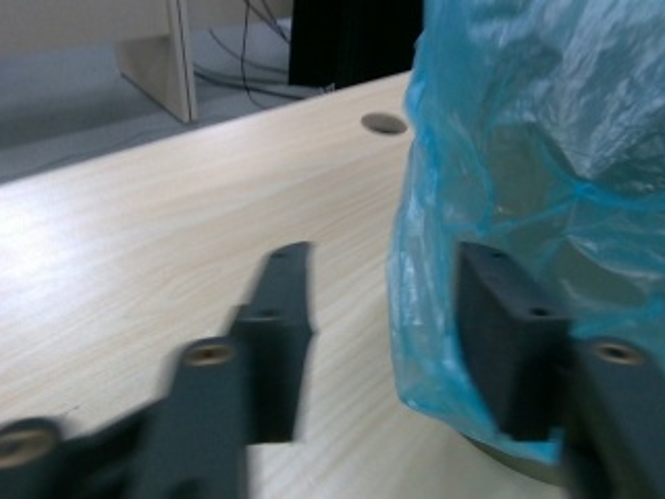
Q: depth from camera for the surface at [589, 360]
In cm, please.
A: Around 6.7 centimeters.
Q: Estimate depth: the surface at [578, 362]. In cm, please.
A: Somewhere near 6.8 centimeters.
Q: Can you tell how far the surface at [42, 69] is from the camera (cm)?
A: 192.9 centimeters.
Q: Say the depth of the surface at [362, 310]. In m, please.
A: About 0.281 meters from the camera.
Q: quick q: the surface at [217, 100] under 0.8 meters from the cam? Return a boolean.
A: false
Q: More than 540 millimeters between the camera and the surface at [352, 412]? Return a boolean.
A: false
